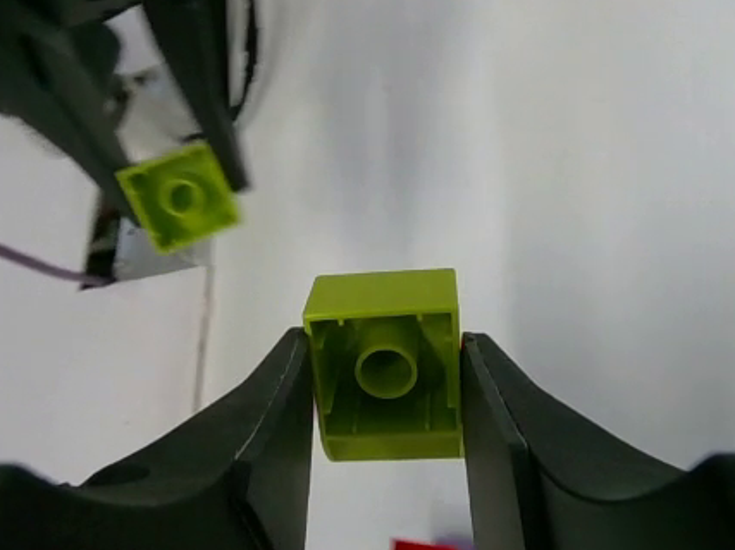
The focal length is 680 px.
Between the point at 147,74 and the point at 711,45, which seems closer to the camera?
the point at 711,45

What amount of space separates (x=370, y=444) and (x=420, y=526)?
0.804 feet

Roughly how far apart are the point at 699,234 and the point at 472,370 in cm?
27.5

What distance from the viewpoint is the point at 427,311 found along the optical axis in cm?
13.7

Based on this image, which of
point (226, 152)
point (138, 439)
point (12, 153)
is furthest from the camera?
point (12, 153)

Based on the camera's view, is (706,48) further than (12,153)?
No

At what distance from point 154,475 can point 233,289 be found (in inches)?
16.42

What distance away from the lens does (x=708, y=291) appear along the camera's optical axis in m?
0.337

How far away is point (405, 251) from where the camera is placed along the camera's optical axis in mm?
430

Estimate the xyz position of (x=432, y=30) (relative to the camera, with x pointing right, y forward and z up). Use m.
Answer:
(0.047, 0.478, 0.176)

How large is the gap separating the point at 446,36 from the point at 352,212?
0.142 meters

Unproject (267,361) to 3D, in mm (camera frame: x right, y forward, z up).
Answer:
(-18, 126, -16)

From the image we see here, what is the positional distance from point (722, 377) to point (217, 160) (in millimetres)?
257

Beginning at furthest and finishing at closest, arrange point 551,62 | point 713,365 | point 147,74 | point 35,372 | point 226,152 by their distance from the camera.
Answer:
point 147,74 > point 35,372 > point 551,62 > point 713,365 > point 226,152

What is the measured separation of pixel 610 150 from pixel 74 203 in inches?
17.52

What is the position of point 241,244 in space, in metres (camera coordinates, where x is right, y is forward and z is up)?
(-0.091, 0.496, 0.022)

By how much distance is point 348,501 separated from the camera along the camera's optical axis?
395mm

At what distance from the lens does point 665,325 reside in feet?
1.124

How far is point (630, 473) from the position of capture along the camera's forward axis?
72 mm

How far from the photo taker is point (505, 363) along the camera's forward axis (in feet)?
0.398

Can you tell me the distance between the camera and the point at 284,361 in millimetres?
125

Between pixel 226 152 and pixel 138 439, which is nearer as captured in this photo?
pixel 226 152

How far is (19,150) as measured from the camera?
0.661 m
